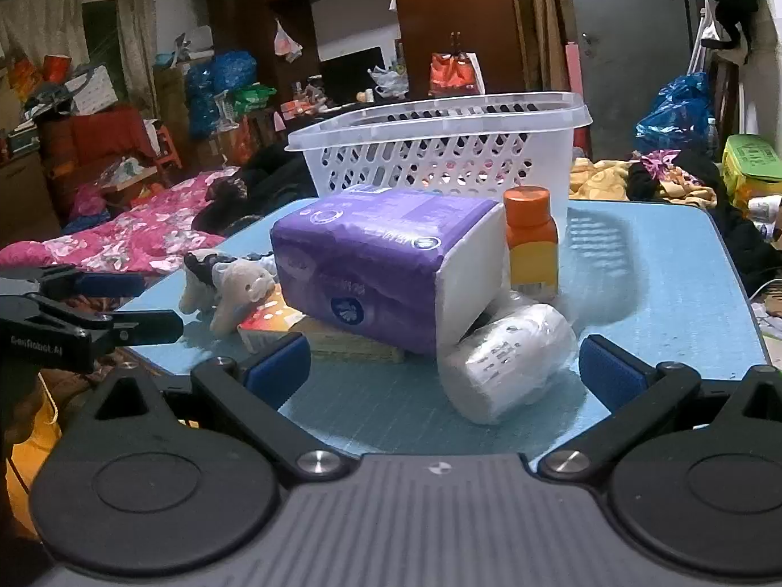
Suppose a gust pushed the purple tissue pack leftward in the camera's view. Would that bring it nearer to the wrapped paper roll side to side?

No.

Would 'it's to the left of the purple tissue pack' be a correct hint for locating the orange-capped bottle near [531, 244] in this photo?

No.

Using screen coordinates where y increases downward, is the dy needed to move a cursor from the orange-capped bottle near [531, 244] to the wrapped paper roll positive or negative?

Positive.

If only the right half of the picture were kept, would the orange-capped bottle near [531, 244] be cropped out?

No.

